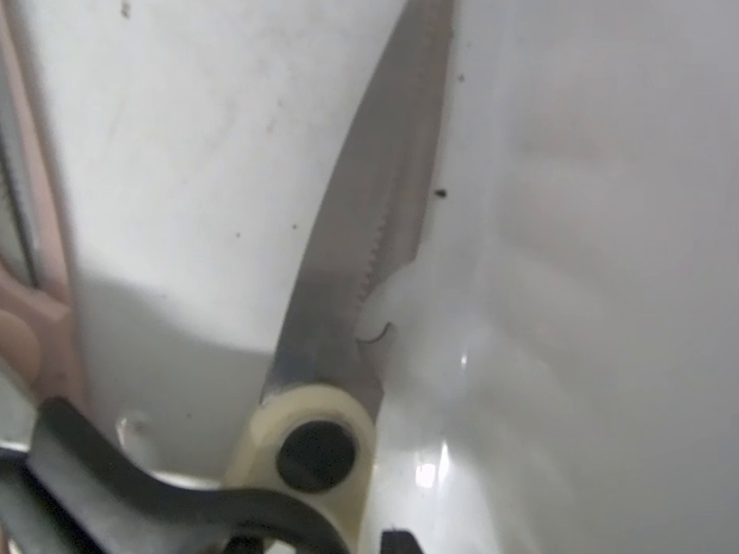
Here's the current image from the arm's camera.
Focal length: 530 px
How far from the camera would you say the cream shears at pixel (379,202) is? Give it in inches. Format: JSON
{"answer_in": 3.6}

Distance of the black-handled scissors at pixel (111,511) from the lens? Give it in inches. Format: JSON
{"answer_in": 3.2}

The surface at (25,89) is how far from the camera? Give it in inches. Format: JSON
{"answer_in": 3.3}

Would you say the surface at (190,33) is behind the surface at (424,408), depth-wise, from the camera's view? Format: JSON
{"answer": false}

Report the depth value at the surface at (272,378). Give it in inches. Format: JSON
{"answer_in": 3.5}

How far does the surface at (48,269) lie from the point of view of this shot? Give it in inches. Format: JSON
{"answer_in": 3.5}

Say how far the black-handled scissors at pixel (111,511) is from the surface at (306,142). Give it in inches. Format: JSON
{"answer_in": 2.6}

